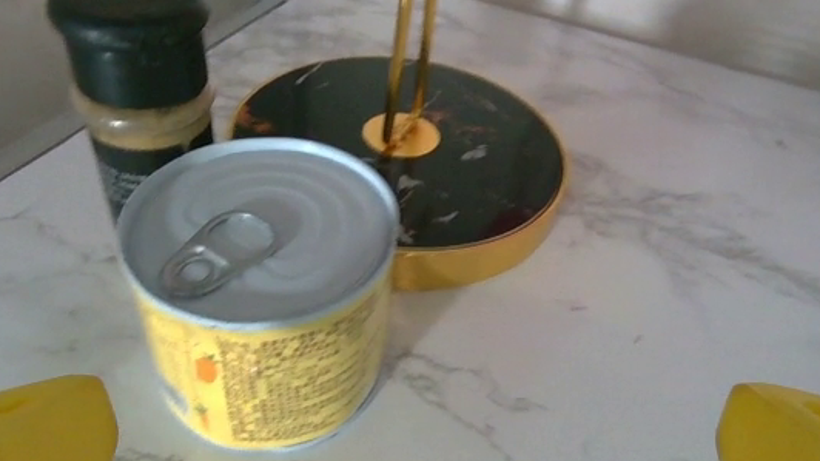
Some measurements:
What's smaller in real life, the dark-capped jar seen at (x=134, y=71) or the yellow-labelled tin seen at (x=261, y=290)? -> dark-capped jar
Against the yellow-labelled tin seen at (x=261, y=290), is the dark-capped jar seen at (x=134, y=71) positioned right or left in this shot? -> left
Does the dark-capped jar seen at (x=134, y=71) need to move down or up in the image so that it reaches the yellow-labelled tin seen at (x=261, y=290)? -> down
